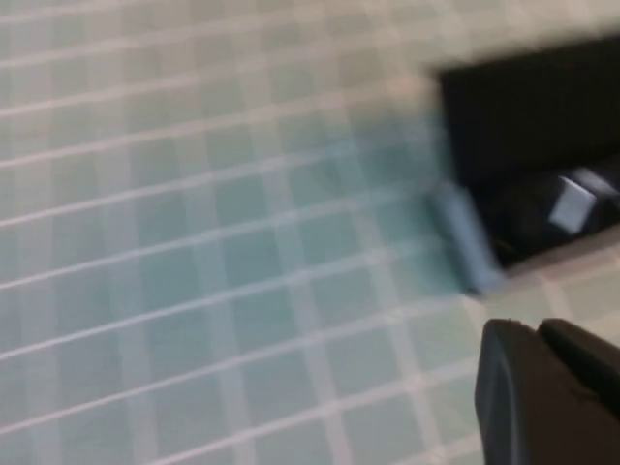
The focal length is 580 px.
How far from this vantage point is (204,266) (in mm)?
352

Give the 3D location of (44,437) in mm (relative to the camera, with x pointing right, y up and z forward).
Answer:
(-140, -105, 315)

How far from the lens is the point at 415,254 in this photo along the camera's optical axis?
1.161ft

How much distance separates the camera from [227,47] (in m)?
0.42

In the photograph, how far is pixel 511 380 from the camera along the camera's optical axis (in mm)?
89

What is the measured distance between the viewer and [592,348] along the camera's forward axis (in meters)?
0.10

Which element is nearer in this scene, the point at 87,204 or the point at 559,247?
the point at 559,247

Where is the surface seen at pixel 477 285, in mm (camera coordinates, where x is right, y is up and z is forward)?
(100, -26, 342)

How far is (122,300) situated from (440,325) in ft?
0.61

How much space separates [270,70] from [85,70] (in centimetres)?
12.9

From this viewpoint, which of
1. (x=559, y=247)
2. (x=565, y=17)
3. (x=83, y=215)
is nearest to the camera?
(x=559, y=247)

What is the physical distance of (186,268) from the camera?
1.153 feet

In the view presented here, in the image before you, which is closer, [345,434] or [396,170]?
[345,434]

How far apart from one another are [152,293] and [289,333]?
8.4 centimetres

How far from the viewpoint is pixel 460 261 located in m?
0.35

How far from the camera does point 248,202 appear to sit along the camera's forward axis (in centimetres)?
36.8

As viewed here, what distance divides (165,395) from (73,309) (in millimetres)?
76

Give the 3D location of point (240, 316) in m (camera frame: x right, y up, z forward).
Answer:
(-0.038, -0.044, 0.340)

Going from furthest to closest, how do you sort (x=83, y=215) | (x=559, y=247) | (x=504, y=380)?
(x=83, y=215) > (x=559, y=247) > (x=504, y=380)

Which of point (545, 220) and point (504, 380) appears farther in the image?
point (545, 220)

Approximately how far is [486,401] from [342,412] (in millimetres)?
220

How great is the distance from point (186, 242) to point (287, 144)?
9.3 cm

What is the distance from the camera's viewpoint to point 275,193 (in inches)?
14.60
